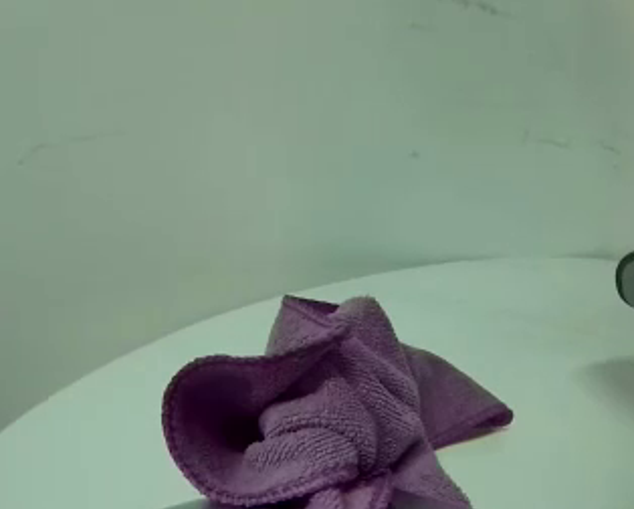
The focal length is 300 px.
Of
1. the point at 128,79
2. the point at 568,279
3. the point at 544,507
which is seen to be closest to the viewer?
the point at 544,507

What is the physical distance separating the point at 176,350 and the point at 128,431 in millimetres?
79

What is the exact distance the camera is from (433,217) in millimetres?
367

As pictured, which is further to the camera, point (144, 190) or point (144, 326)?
point (144, 326)

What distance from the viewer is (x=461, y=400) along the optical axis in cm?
13.3

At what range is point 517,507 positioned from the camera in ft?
0.274

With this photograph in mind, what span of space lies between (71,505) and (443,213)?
42.2 cm

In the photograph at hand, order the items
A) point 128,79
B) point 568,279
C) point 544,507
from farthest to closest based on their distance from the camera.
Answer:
point 568,279
point 128,79
point 544,507

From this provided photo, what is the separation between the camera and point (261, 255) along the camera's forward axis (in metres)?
0.349

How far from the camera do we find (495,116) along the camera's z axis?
0.345 m

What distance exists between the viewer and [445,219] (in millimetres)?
370

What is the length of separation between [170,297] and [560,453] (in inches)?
15.23

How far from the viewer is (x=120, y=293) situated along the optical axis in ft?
1.094

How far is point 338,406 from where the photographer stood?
89 millimetres

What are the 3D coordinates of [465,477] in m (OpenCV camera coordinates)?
(0.067, 0.093, 0.101)

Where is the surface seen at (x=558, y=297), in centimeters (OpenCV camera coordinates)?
(25.7, 3.3, 27.6)

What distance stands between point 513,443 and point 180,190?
356 millimetres

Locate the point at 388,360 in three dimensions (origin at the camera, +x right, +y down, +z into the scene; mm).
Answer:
(29, 41, 112)

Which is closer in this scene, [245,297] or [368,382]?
[368,382]

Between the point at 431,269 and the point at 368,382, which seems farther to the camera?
the point at 431,269

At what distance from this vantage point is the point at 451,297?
27.8 cm

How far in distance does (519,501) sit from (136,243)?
39.6 centimetres

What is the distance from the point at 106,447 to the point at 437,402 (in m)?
0.174
